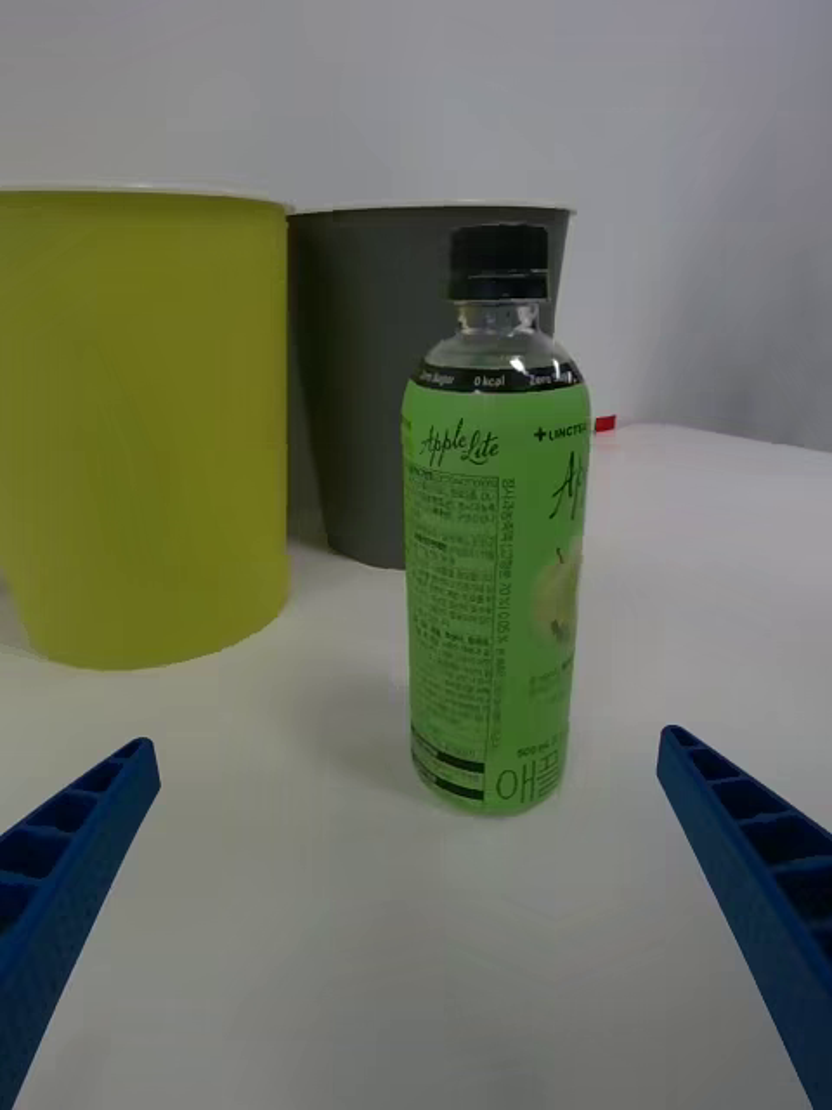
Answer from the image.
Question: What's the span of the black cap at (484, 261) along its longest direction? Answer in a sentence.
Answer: It comes to about 2.9cm.

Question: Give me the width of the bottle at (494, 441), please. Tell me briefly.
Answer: The bottle at (494, 441): about 5.9cm.

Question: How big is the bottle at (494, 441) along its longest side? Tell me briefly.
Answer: Estimated 20.3cm.

